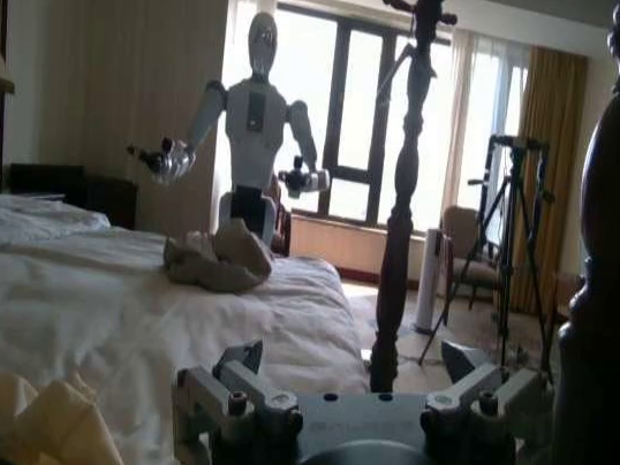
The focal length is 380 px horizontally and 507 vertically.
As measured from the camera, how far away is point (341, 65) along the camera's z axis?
4525 mm

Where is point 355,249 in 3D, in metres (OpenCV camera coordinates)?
(0.550, 0.150, 4.431)

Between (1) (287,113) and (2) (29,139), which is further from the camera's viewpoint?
(2) (29,139)

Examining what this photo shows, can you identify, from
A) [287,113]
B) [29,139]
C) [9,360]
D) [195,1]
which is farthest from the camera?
[195,1]

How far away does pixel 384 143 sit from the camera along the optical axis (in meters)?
4.63

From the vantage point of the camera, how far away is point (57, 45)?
9.579 feet

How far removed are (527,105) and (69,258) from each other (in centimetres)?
465.1

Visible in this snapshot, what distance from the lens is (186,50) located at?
337.0 centimetres

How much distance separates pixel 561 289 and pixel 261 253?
8.729 feet

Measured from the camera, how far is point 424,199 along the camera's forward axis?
452.0 centimetres

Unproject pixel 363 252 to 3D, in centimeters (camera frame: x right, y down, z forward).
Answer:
(64.5, 18.0, 442.4)

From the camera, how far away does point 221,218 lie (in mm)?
1840

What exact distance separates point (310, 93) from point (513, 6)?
2225mm

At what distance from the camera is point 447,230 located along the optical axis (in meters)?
3.97

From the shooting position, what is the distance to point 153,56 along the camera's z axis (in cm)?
335.6

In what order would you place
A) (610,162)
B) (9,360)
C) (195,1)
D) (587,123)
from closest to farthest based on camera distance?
(610,162) → (9,360) → (195,1) → (587,123)

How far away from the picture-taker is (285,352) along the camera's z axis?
75.9 cm

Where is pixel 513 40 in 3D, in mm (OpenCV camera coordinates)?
(2428, -1716, 4288)

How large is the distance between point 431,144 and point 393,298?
3.57 meters

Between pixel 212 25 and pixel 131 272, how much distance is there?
2.70 m

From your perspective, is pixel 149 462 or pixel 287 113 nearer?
pixel 149 462

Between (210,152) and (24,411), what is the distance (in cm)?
309.1

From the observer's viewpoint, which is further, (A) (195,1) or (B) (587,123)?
(B) (587,123)
